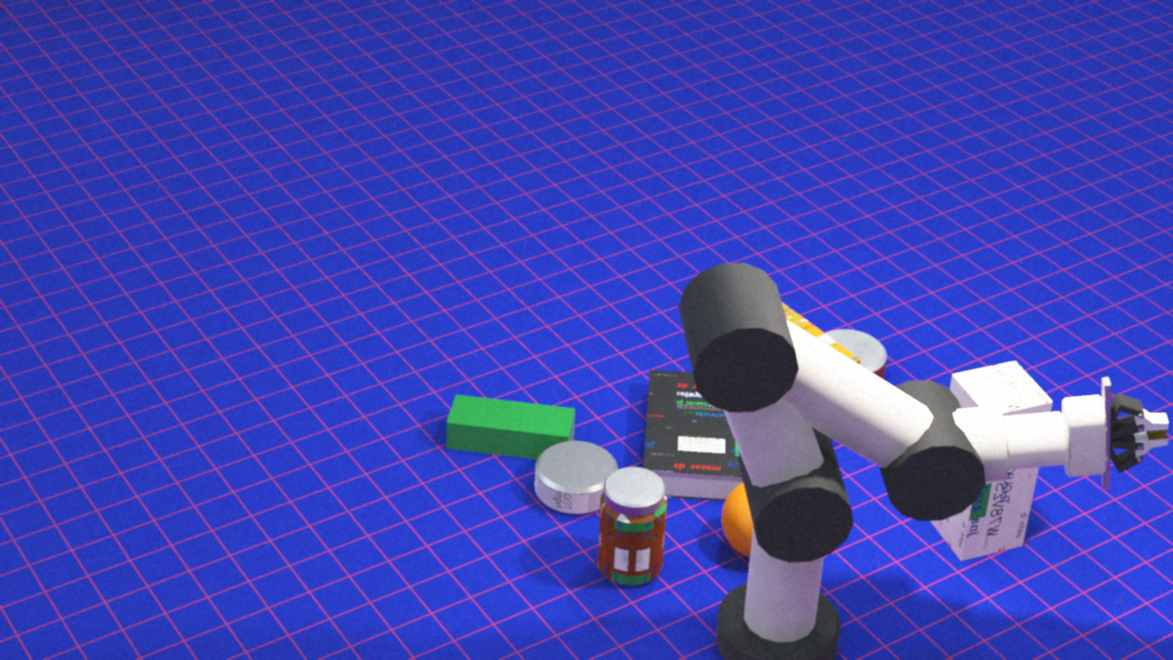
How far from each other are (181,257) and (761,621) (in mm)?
931

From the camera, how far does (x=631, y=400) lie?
7.262 feet

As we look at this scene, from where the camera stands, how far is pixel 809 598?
184.0 cm

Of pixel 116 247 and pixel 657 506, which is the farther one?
pixel 116 247

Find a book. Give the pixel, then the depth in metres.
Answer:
(688,440), 2.102 metres

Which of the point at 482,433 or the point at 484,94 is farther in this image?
the point at 484,94

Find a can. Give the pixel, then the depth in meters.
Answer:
[573,476], 2.049 meters

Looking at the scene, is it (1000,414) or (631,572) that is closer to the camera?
(1000,414)

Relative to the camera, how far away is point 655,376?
2192 millimetres

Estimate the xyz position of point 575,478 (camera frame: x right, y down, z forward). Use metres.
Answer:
(-0.011, 0.152, 2.045)

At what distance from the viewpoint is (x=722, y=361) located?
1.647 metres

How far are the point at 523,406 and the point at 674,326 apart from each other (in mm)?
268

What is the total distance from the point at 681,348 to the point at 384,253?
15.71 inches

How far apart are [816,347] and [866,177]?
0.952 m

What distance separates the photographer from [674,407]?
2148 millimetres

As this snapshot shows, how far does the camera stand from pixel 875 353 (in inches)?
88.20

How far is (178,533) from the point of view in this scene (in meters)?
2.011

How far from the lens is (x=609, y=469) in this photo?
205.9 centimetres

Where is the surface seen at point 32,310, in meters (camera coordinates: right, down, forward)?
(-0.642, -0.023, 2.316)
